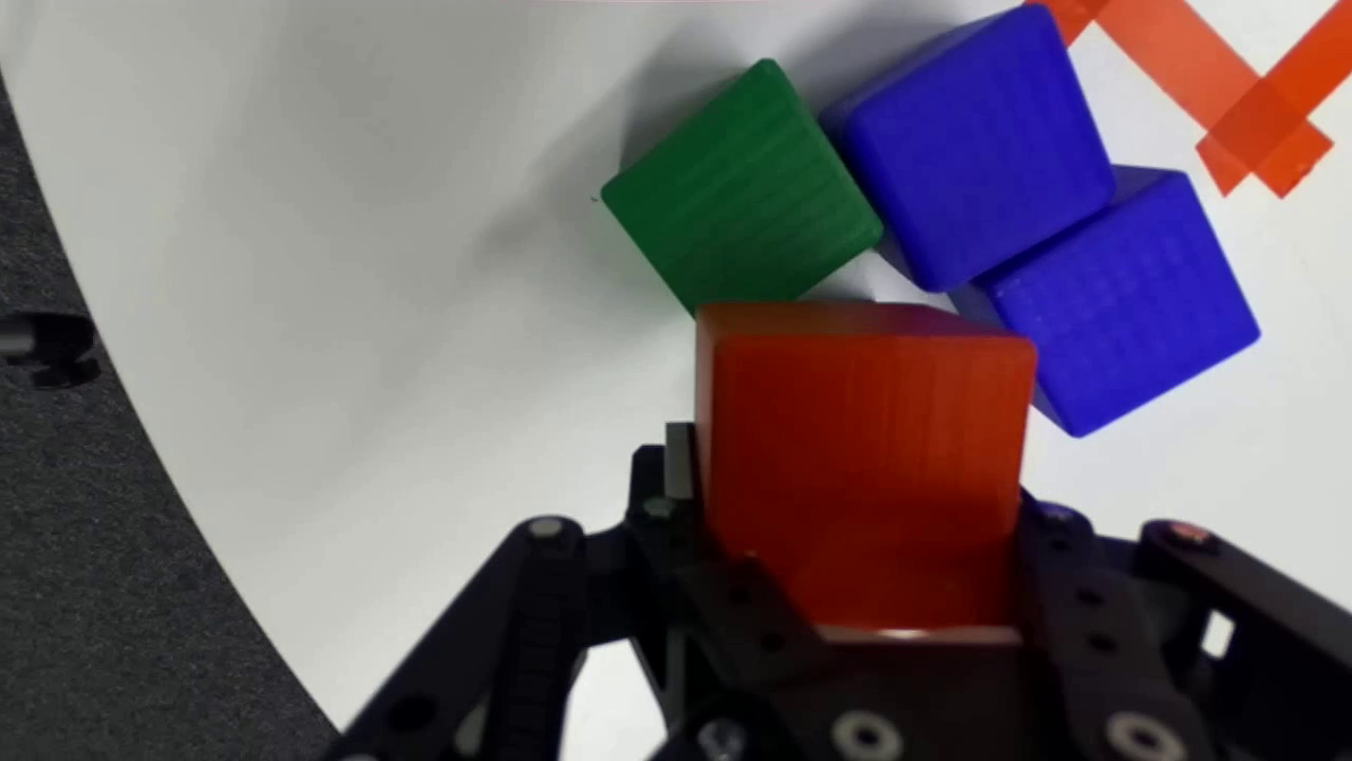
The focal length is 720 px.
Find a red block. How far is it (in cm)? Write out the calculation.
Location: (861, 405)
Endpoints: (700, 462), (1018, 468)
Span in pixels = sqrt((1018 - 700)^2 + (468 - 462)^2) = 318 px
Physical span: about 5.2 cm
Distance = focal length * physical span / span in pixels = 720 * 5.2 / 318 = 11.8 cm
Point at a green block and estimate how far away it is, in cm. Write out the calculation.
Location: (739, 207)
Endpoints: (658, 271), (829, 143)
Span in pixels = sqrt((829 - 658)^2 + (271 - 143)^2) = 214 px
Physical span: about 4.9 cm
Distance = focal length * physical span / span in pixels = 720 * 4.9 / 214 = 16.5 cm
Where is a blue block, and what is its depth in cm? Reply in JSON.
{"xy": [969, 144], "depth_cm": 16.2}
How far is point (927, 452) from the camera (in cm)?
11.8
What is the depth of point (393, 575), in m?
0.271
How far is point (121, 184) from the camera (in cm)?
22.3
